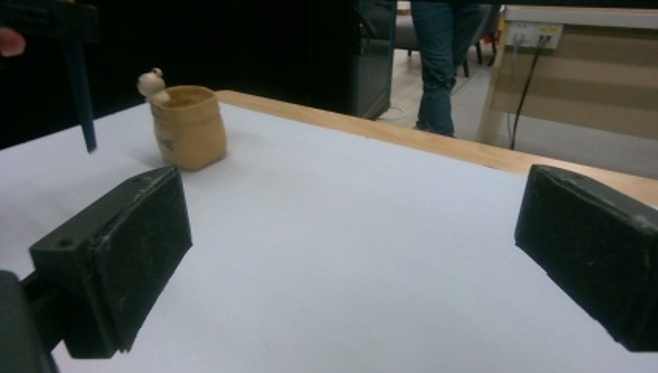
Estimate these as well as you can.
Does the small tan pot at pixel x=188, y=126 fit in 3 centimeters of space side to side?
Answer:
No.
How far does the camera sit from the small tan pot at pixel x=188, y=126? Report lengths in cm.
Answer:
36 centimeters.
